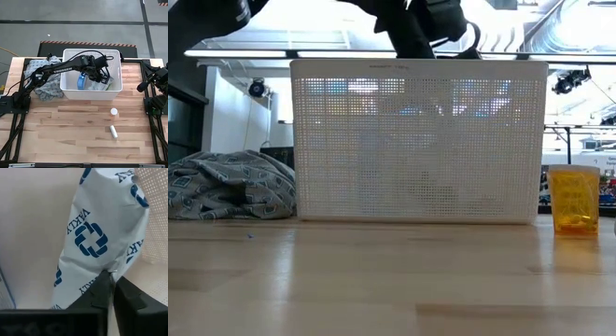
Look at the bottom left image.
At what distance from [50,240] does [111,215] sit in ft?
0.47

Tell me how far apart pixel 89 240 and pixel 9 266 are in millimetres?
151

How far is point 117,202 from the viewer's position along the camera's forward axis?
0.308ft

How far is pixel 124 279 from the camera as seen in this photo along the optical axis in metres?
0.09

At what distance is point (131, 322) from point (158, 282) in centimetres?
16.7

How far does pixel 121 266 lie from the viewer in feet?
0.33

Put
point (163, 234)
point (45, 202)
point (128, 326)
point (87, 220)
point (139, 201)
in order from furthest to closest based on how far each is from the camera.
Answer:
point (45, 202) → point (163, 234) → point (87, 220) → point (139, 201) → point (128, 326)

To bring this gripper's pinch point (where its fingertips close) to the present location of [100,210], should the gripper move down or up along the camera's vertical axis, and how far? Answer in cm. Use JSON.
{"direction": "up", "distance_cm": 4.8}

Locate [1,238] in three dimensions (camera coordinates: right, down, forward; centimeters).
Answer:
(-10.9, -1.8, 21.1)

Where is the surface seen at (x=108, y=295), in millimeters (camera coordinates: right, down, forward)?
(12, 21, 70)

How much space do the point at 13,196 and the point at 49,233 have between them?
66mm

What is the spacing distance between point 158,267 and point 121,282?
17.5 cm

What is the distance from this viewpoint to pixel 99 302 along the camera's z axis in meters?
0.06

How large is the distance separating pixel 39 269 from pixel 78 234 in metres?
0.13

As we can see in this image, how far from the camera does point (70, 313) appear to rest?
35 millimetres

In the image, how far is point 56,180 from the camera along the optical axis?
0.22 metres

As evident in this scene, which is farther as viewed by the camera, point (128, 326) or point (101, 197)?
point (101, 197)

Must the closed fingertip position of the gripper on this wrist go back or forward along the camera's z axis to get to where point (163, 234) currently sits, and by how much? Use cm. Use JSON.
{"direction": "forward", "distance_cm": 8.5}

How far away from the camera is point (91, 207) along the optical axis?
0.11 metres

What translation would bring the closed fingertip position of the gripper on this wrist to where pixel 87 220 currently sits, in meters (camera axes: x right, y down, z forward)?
(-0.017, -0.043, 0.003)

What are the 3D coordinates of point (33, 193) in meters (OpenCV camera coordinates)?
(-0.068, -0.080, 0.214)

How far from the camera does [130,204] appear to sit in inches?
3.56

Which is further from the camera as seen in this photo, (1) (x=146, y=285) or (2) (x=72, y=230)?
(1) (x=146, y=285)

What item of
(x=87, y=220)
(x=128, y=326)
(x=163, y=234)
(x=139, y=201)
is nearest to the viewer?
(x=128, y=326)

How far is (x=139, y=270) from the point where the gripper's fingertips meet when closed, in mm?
163

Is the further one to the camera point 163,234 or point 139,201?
point 163,234

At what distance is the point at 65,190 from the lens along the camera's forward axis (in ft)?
0.73
